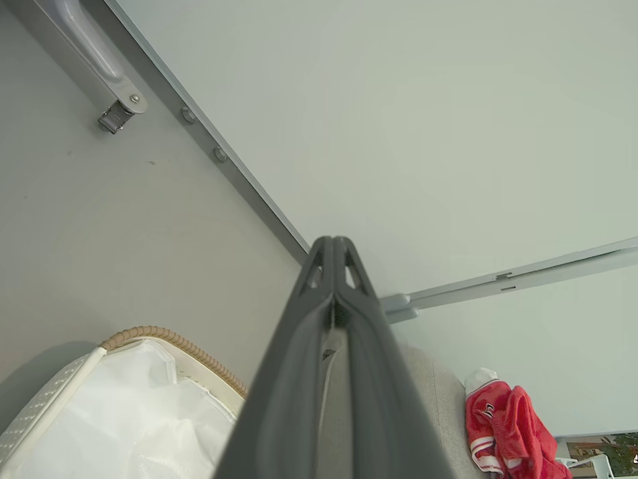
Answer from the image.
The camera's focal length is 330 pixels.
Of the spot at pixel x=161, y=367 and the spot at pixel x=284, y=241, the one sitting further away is the spot at pixel x=284, y=241.
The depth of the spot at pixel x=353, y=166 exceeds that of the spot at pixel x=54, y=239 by 9.0 inches.
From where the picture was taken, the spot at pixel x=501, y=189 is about 25.3 inches away.
